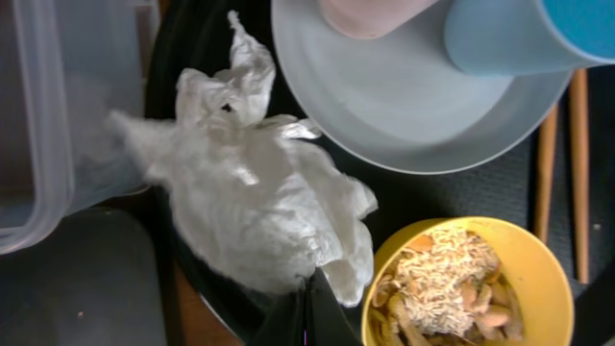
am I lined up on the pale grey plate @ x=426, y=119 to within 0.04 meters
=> No
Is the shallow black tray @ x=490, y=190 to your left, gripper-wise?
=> No
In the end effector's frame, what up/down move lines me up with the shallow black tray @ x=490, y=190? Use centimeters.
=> 3 centimeters down
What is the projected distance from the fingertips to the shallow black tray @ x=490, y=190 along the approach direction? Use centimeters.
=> 12 centimeters
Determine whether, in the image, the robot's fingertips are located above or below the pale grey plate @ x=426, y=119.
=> Below
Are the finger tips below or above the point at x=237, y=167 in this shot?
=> Below
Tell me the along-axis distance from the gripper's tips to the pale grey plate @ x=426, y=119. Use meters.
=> 0.13 meters
